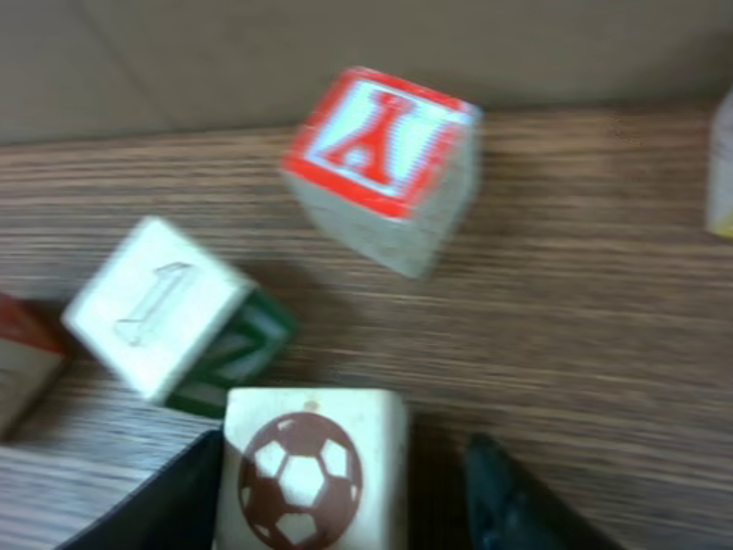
Query: How far is point (677,193) from where the picture was taken?
[A] 12.0cm [B] 6.2cm [C] 23.3cm [D] 45.2cm
Result: A
Query: I want to know how far point (191,210) is from point (439,324).
[A] 17.4cm [B] 8.0cm [C] 3.7cm
Result: B
Query: Seen from the camera, which is farther off, point (77,462) or the pale wooden football-marked cube at (310,460)?
[A] point (77,462) [B] the pale wooden football-marked cube at (310,460)
Result: A
Query: What margin of depth does point (191,210) have over point (686,370)?
[A] 4.0cm [B] 6.2cm
Result: A
Query: What is the depth value of point (724,333)?
[A] 6.0cm [B] 10.7cm
Result: B
